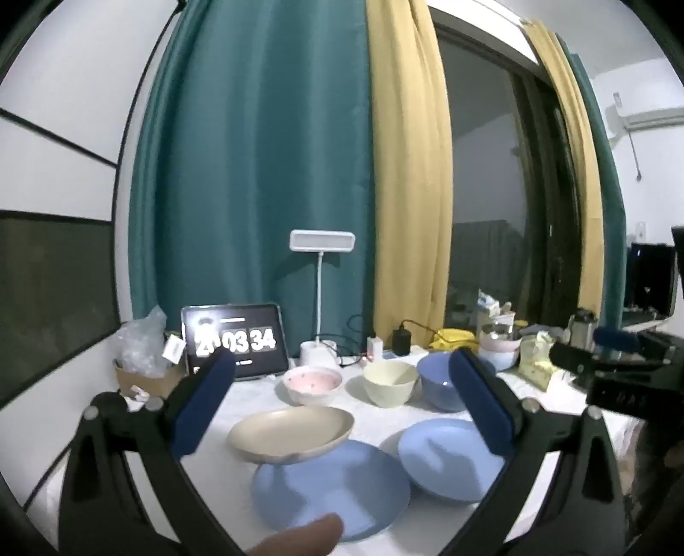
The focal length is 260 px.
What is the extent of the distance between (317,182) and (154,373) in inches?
22.62

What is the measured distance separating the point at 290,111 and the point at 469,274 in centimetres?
105.3

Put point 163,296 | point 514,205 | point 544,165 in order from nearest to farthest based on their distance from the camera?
point 163,296
point 544,165
point 514,205

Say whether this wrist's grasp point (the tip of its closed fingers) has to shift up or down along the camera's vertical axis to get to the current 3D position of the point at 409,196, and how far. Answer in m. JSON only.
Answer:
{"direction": "up", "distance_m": 0.236}

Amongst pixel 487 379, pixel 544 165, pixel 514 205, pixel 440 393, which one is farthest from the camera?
pixel 514 205

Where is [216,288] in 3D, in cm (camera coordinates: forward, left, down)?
(62.2, 31.8, 3.3)

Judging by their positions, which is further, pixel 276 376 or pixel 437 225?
pixel 437 225

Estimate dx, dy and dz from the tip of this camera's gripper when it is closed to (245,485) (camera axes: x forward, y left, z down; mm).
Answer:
(121, 127, 246)

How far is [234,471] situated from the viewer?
0.273 meters

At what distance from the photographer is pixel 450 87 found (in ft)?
3.350

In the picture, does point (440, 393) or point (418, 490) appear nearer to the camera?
point (418, 490)

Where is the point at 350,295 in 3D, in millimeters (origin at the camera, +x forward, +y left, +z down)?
(715, -28, 54)

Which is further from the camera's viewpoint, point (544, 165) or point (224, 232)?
point (544, 165)

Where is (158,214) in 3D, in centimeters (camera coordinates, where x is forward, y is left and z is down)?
(53.6, 45.8, -15.5)

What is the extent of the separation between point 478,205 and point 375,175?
0.788 metres

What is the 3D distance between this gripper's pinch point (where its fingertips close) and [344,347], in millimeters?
608

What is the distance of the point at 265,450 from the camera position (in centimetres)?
33.0

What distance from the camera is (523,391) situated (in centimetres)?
44.5

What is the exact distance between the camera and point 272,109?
1.926ft

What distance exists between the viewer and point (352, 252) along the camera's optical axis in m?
0.703

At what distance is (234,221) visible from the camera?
2.035 ft

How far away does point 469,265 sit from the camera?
1.200 metres

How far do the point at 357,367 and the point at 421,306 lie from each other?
24.9 cm

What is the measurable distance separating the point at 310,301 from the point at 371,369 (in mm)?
235

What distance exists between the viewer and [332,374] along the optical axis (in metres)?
0.529

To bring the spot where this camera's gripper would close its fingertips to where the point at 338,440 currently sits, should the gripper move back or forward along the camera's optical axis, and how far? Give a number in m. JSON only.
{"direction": "forward", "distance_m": 0.161}

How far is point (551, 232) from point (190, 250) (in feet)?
4.864
